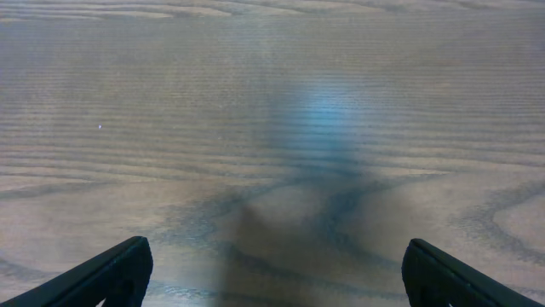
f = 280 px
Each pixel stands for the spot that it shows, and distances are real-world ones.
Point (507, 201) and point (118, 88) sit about 32.4cm from each other.
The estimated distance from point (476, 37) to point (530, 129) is 10.4cm.
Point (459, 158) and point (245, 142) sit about 16.6cm from each other.
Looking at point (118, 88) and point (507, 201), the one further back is point (118, 88).
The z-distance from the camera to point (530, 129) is 22.2cm.
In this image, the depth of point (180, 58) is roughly 25.9cm.
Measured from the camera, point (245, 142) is 22.0cm away.
